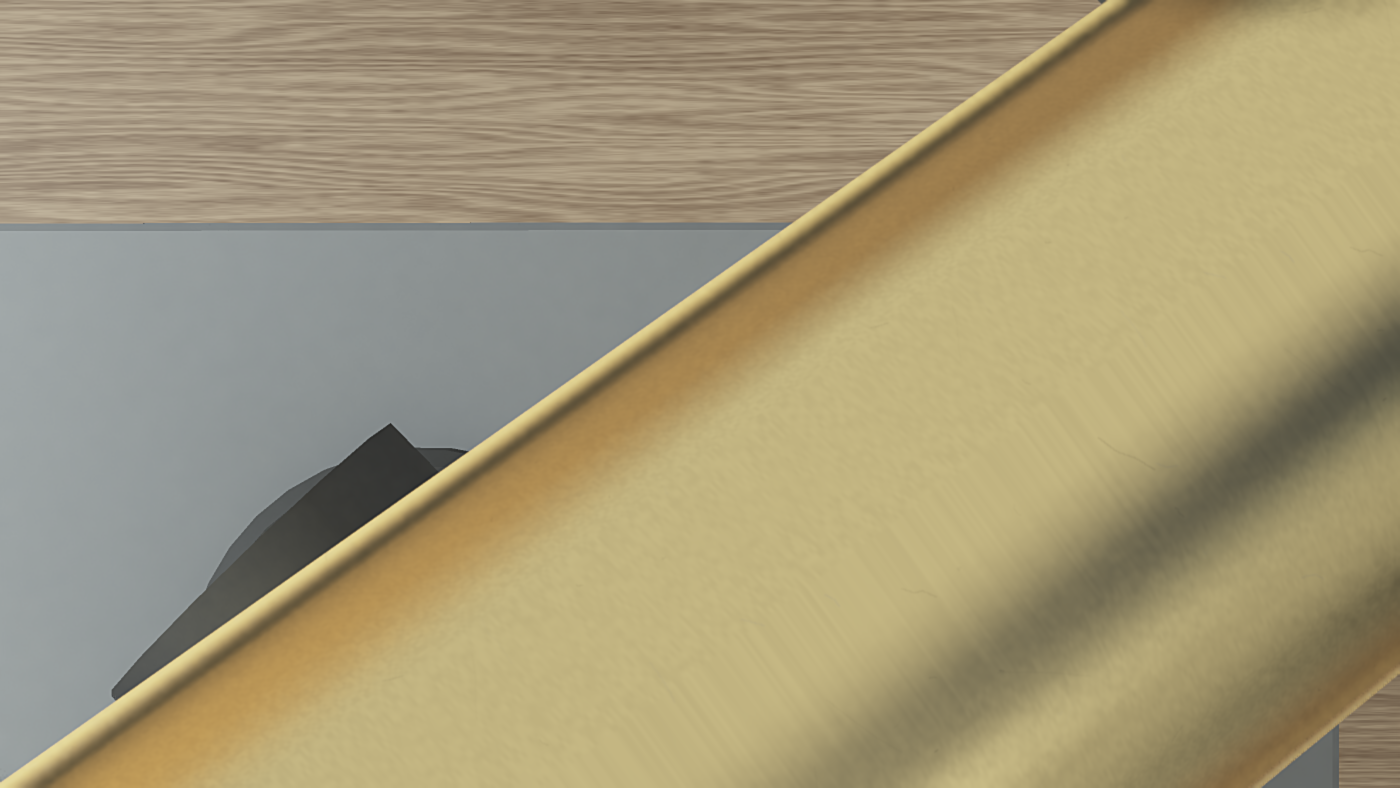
Say the depth of the surface at (1269,631). Give it in cm. 32.4
Give the depth of the surface at (1028,227) relative to the camera. Give it in cm. 32.7
From where the camera sits, does the surface at (325,540) lie nearer than the surface at (811,416)? No
Quick one: the surface at (827,721) nearer the lens than the surface at (580,278)? Yes
